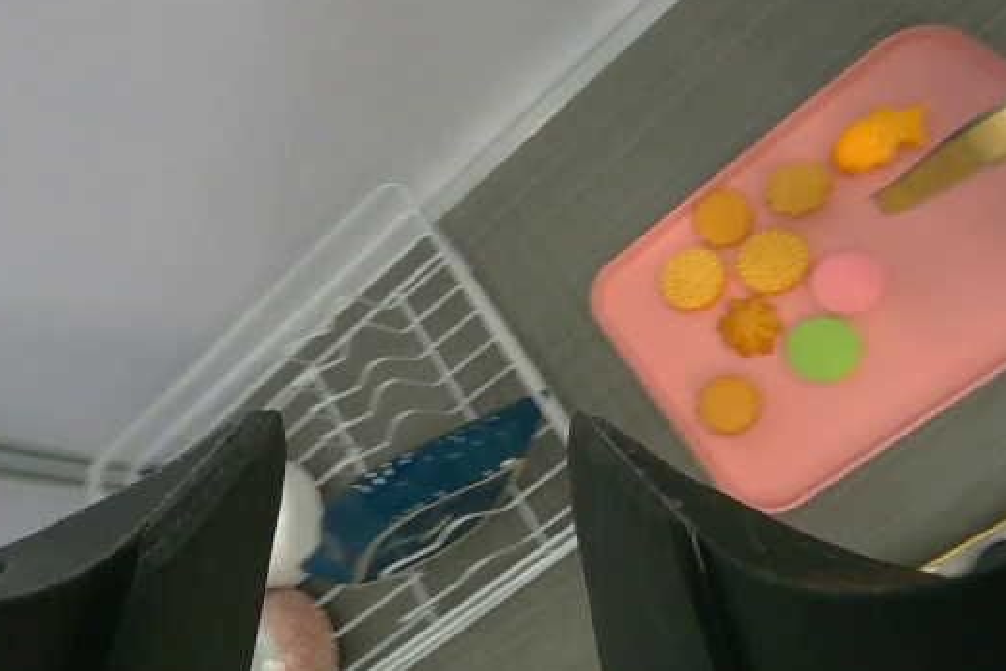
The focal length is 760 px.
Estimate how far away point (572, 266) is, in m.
0.62
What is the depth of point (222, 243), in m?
0.66
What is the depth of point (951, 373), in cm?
45.4
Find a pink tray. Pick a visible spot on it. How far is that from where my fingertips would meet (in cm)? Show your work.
Where the fingertips would meet: at (423, 423), depth ≈ 14.9 cm
Pink tray: at (966, 308), depth ≈ 45.9 cm
Forward = object depth - fingertip depth = 45.9 - 14.9 = 31.0 cm
Right of the fingertips ≈ 32.7 cm
Down from the fingertips ≈ -3.2 cm
Straight-line distance = √(forward² + right² + down²) = √(31.0² + 32.7² + (-3.2)²) = 45.2 cm
